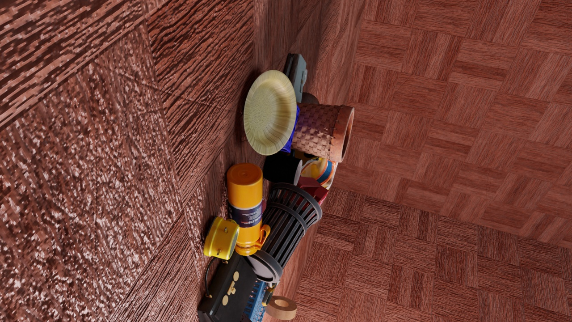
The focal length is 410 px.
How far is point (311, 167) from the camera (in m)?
1.326
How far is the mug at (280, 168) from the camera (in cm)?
117.8
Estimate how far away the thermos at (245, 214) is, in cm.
92.1
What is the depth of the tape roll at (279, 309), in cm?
120.9
